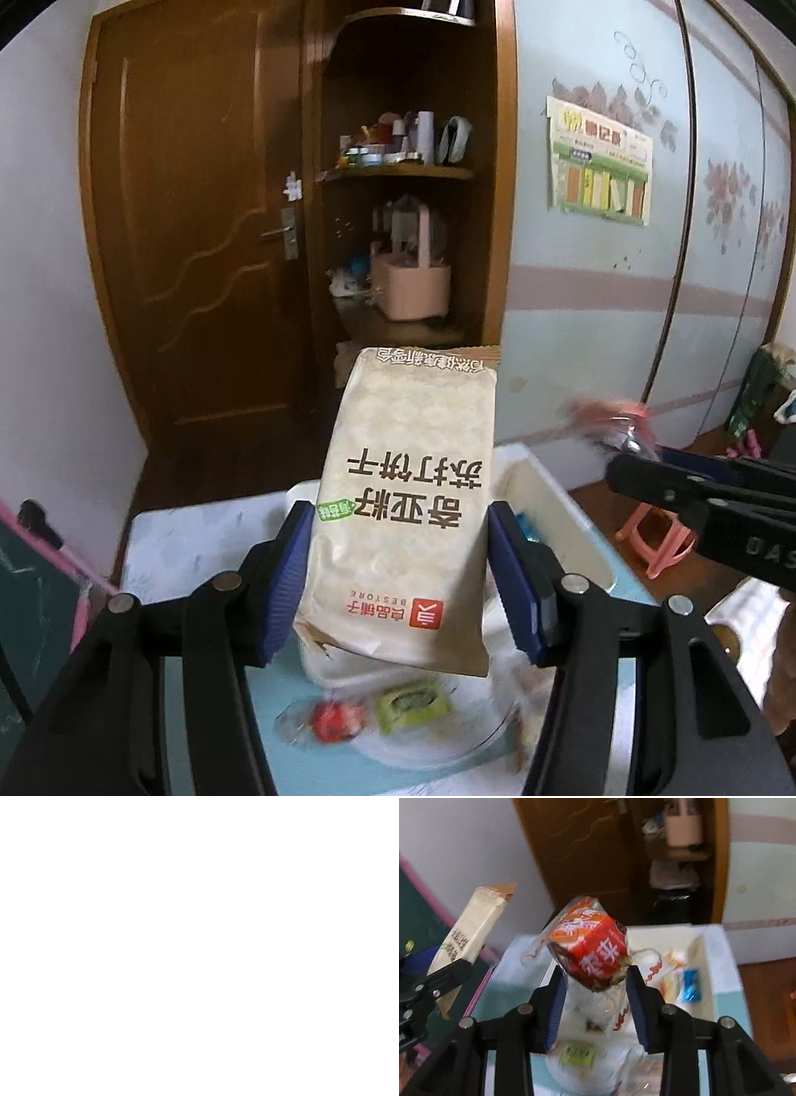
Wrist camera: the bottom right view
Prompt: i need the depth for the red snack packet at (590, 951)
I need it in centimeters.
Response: The camera is 9.2 cm from the red snack packet at (590, 951).

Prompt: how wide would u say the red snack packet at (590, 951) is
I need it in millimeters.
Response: Looks like 45 mm.

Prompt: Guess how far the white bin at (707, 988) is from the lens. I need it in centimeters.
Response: About 28.6 cm from the camera.

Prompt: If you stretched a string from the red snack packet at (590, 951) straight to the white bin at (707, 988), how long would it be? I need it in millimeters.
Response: Close to 289 mm.

